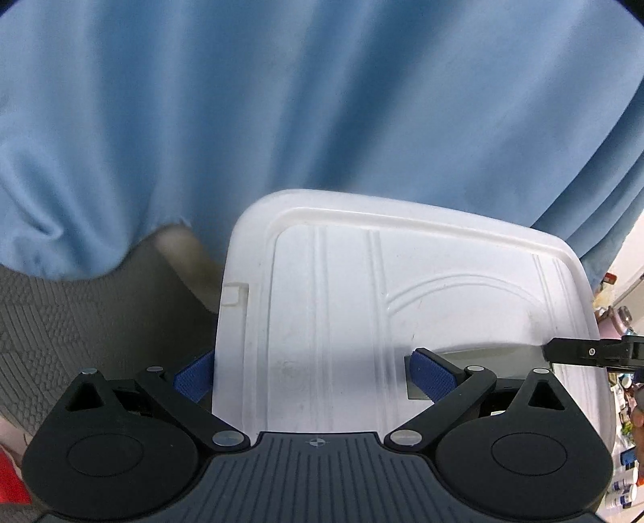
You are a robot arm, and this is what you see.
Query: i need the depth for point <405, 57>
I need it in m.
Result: 0.289 m
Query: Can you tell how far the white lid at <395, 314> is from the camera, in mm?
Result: 154 mm
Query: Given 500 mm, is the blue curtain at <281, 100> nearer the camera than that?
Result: yes
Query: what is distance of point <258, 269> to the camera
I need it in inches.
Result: 5.7 in
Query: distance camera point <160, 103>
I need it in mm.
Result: 306 mm
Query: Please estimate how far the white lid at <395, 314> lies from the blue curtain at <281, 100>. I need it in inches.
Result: 10.8 in
